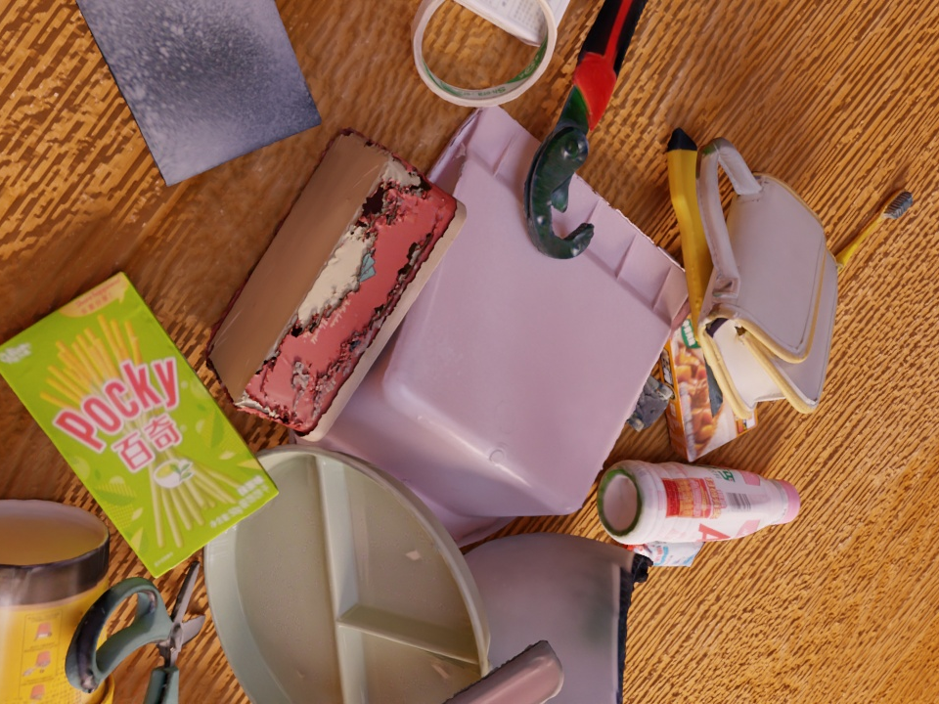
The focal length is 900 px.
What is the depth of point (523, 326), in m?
0.551
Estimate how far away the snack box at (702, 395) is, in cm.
73.1
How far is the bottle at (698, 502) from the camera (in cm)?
76.8
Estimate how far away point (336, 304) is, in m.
0.485
